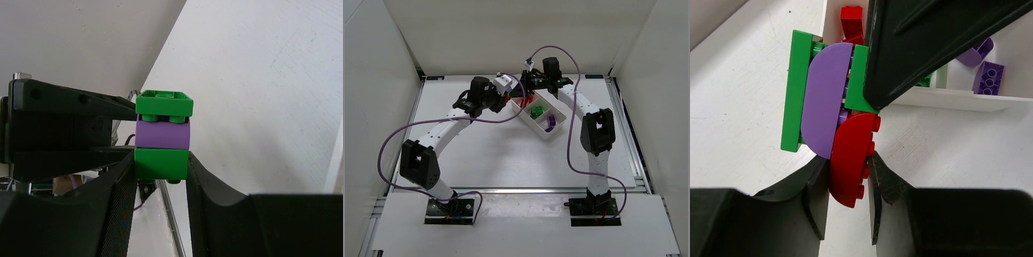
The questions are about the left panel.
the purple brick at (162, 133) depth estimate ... 12.2 centimeters
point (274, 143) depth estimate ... 31.7 centimeters
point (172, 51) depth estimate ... 61.5 centimeters
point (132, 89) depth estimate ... 84.8 centimeters
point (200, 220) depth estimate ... 7.4 centimeters
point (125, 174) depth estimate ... 10.1 centimeters
